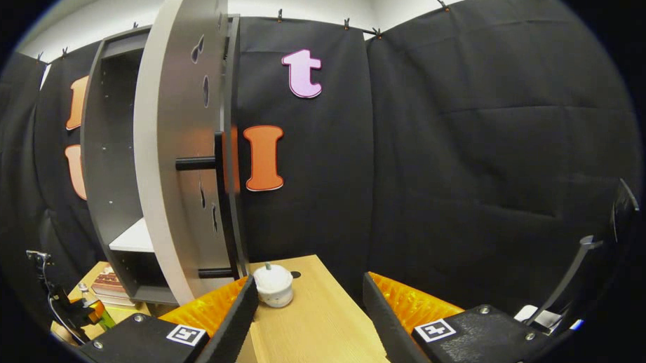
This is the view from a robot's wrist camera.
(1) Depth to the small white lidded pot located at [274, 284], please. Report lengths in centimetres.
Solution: 28.3cm.
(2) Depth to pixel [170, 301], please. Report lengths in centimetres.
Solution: 20.3cm.
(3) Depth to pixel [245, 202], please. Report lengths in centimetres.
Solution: 46.4cm.
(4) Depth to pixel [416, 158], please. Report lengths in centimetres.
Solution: 44.8cm.
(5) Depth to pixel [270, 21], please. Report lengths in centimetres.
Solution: 40.8cm.
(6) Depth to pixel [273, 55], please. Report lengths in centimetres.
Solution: 43.0cm.
